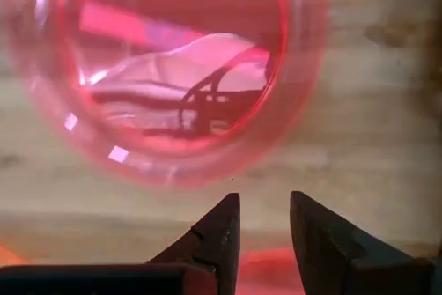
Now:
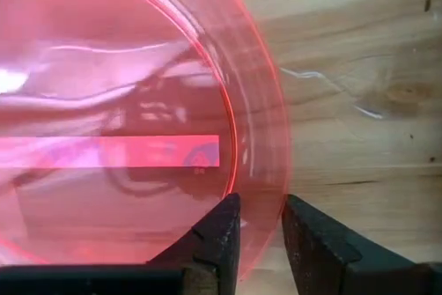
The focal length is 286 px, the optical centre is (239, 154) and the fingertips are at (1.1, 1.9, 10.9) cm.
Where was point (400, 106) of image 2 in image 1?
[393, 40]
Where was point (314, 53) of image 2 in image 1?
out of view
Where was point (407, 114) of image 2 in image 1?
[397, 46]
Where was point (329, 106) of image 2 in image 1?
[346, 37]
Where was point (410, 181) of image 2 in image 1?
[394, 96]
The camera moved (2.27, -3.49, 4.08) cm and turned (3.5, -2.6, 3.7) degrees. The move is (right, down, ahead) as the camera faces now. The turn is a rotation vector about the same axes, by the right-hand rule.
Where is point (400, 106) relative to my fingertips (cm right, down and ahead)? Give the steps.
In image 1: (393, 40)
Lens distortion: small
With the camera's turn undone = (393, 40) rotated by (-3.5, 2.6, -3.7) degrees = (399, 47)
Parallax in y = 47 - 106 = -59 px
Pixels from centre = 47 - 154 = -107 px
Depth = (focal length · move down - pixels from centre · move ahead) / parallax = (286 · (-3.49) - (-107) · 4.08) / (-59) = (-998.14 - (-436.56)) / (-59) = -561.58 / (-59) = 9.5 cm
Right of the camera = (x - centre x) · depth / focal length = (400 - 239) · 9.5 / 286 = 5.3 cm
Down from the camera = (y - centre y) · depth / focal length = (106 - 154) · 9.5 / 286 = -1.6 cm
From the fingertips = (right, down, depth) - fingertips = (5.3, -1.6, 9.5) - (1.1, 1.9, 10.9) = (4.2, -3.5, -1.4) cm
Between the fingers? no
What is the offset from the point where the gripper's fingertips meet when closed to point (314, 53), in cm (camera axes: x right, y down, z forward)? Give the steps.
In image 1: out of view, so can't triangulate
Depth by eye ≈ 9.1 cm
Right of the camera = (x - centre x) · depth / focal length = (314 - 239) · 9.1 / 286 = 2.4 cm
Down from the camera = (y - centre y) · depth / focal length = (53 - 154) · 9.1 / 286 = -3.2 cm
From the fingertips = (right, down, depth) - fingertips = (2.4, -3.2, 9.1) - (1.1, 1.9, 10.9) = (1.3, -5.1, -1.8) cm
Between the fingers? no
